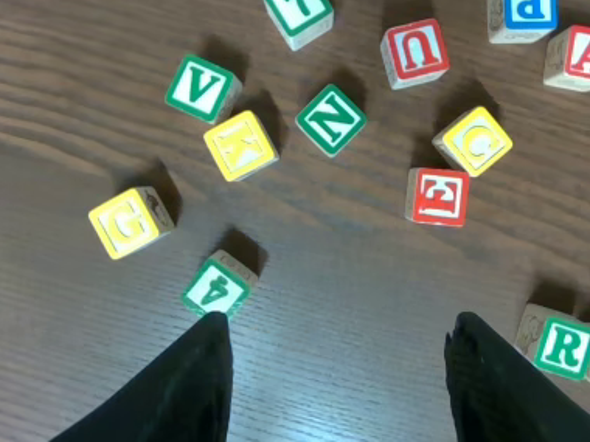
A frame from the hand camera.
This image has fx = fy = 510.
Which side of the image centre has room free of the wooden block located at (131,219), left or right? Right.
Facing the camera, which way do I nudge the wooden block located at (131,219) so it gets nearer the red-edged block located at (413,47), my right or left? Left.
